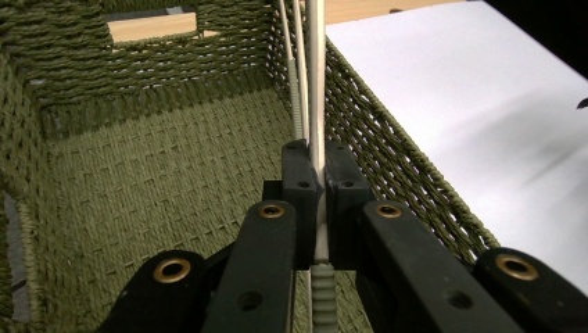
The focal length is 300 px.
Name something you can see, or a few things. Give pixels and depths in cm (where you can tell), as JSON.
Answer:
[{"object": "hanger", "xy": [316, 83]}, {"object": "basket", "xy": [160, 160], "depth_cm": 30.0}]

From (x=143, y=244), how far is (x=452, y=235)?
247 millimetres

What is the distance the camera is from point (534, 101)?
517 mm

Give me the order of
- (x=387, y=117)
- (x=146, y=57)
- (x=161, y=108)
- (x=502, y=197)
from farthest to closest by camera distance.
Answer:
(x=502, y=197) → (x=161, y=108) → (x=146, y=57) → (x=387, y=117)

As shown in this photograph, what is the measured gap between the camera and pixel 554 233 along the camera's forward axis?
0.373 m

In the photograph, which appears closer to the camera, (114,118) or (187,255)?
(187,255)

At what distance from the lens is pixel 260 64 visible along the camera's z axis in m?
0.397

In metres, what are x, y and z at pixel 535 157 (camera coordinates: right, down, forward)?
(0.358, -0.014, 0.441)

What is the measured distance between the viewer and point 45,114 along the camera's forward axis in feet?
0.984

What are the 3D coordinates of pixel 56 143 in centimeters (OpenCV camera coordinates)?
(-22.9, -2.2, 28.8)

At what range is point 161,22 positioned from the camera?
0.407 meters

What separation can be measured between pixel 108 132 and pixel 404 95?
0.388 metres

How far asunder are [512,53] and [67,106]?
2.436 ft

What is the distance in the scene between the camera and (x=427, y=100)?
0.453 meters

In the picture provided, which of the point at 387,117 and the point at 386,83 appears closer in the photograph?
the point at 387,117

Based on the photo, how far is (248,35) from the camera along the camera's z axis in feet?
1.146

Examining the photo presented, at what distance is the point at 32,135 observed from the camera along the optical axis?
0.809ft

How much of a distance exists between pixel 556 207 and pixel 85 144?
1.871 feet
